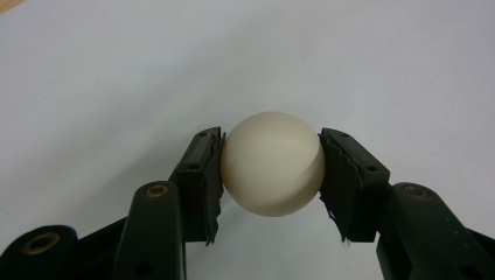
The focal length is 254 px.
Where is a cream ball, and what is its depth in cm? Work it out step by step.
Position in the image: (271, 164)
Edge pixels: (273, 112), (273, 216)
Size in pixels = 216 - 112 = 104 px
True size: about 3.7 cm
Depth = focal length * true size / size in pixels = 254 * 3.7 / 104 = 9.0 cm
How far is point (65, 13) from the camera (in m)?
0.175
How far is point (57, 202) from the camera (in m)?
0.146
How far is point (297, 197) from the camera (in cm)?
8.7
